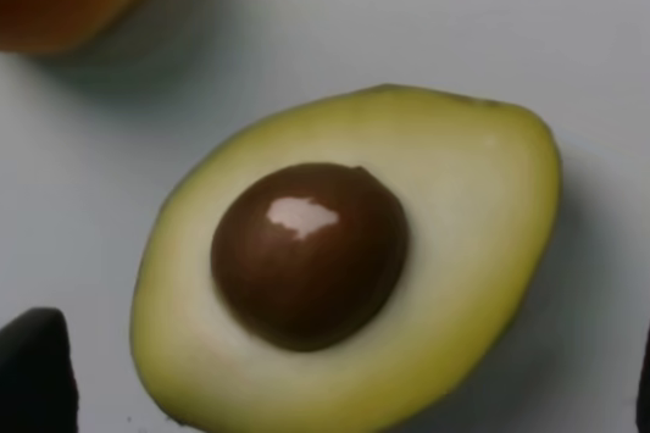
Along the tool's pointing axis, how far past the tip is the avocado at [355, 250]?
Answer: 19 mm.
